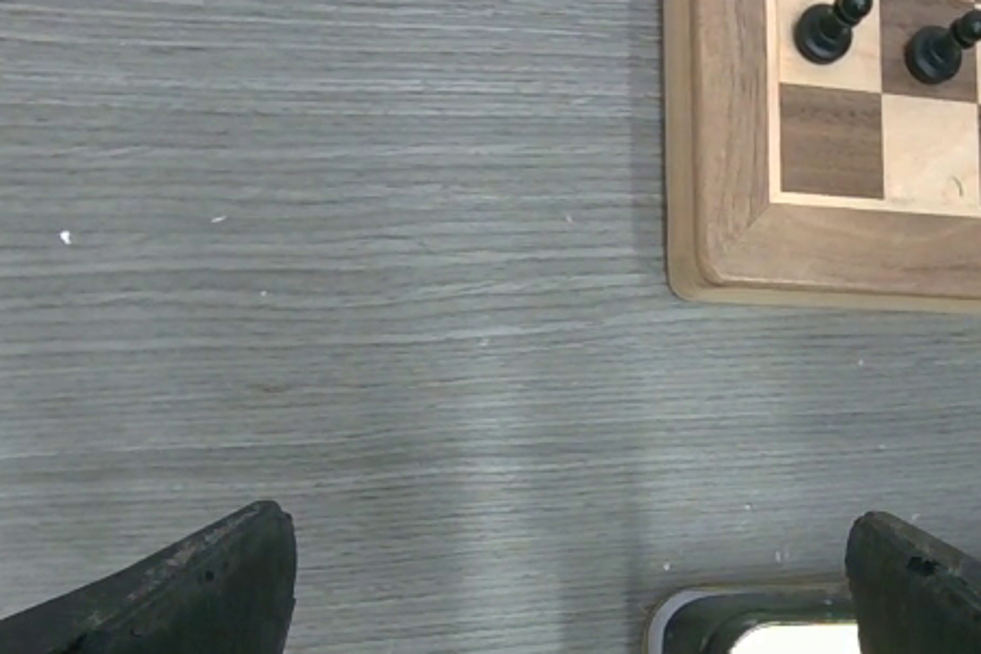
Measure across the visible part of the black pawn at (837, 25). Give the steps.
Real span ~ 2.2 cm
Endpoints: (797, 46), (872, 8)
Span in pixels = sqrt((872 - 797)**2 + (46 - 8)**2) = 84 px
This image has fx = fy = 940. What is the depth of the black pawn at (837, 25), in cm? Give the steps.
Distance from the camera = focal length * real span / span in pixels = 940 * 2.2 / 84 = 24.6 cm
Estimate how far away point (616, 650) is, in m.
0.256
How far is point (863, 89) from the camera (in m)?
0.254
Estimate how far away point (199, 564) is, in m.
0.115
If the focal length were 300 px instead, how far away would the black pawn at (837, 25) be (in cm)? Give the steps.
Distance from the camera = focal length * real span / span in pixels = 300 * 2.2 / 84 = 7.9 cm
